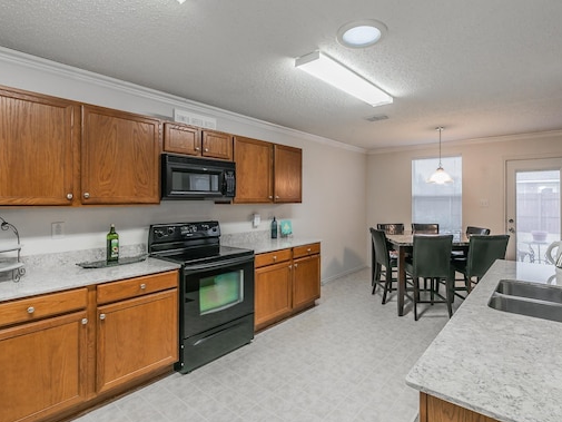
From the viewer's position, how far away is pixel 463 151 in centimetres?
494

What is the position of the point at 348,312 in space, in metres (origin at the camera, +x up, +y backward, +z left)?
(-1.25, -3.79, -0.86)

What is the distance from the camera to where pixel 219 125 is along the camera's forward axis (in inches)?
142

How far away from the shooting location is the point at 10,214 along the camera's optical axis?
2.37 metres

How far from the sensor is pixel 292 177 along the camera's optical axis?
406 centimetres

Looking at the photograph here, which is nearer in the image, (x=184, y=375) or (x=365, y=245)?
(x=184, y=375)

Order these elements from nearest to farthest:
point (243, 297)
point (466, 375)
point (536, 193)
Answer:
1. point (466, 375)
2. point (243, 297)
3. point (536, 193)

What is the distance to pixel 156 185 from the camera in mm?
2766

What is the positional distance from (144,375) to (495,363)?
236 centimetres

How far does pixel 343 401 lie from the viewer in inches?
85.1

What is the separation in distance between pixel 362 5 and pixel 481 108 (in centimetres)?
245

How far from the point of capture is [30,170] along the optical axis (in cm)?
219

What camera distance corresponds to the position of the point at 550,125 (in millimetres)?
3787

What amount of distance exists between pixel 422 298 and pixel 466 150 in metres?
2.62

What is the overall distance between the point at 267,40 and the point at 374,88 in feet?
3.69

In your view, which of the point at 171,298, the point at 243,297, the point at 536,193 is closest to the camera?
the point at 171,298

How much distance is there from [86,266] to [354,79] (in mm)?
2545

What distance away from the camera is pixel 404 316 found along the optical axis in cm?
360

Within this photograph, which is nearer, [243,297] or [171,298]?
[171,298]

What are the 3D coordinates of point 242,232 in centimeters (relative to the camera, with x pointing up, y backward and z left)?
(-26, -392, 46)

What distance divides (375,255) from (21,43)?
4261 millimetres

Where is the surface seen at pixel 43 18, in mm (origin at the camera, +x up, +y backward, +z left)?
(1103, -1875, 1340)

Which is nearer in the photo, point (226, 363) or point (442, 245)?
point (226, 363)
